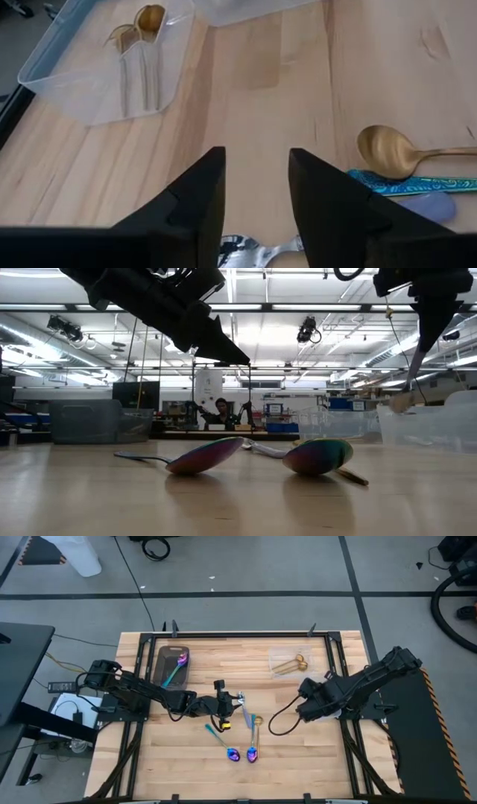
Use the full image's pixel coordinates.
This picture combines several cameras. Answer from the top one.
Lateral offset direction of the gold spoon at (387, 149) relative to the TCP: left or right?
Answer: Right.
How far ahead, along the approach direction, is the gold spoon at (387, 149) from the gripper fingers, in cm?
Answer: 9.9 cm.
